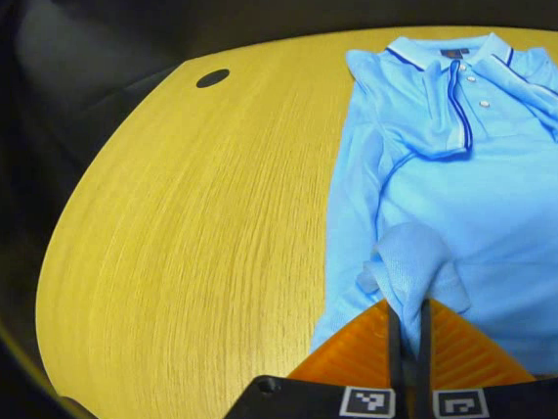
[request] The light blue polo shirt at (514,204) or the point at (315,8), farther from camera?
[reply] point at (315,8)
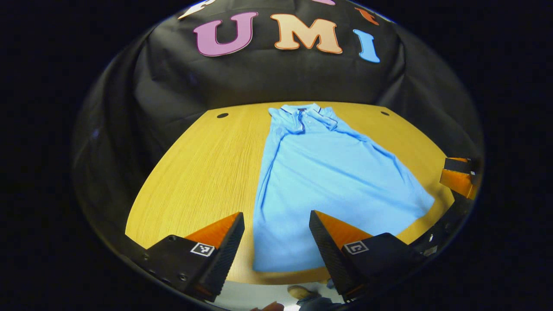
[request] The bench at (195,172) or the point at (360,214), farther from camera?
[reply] bench at (195,172)
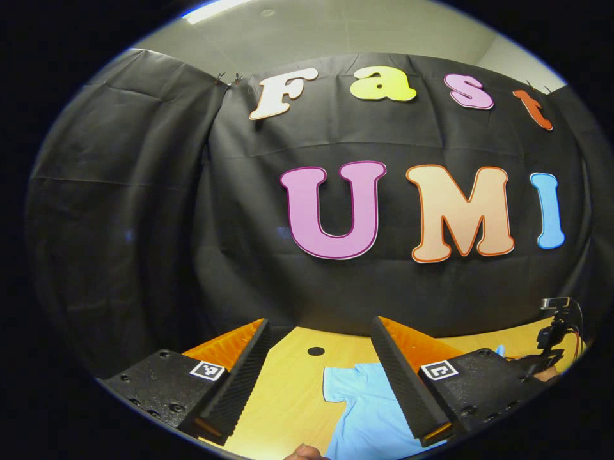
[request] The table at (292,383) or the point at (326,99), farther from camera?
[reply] point at (326,99)
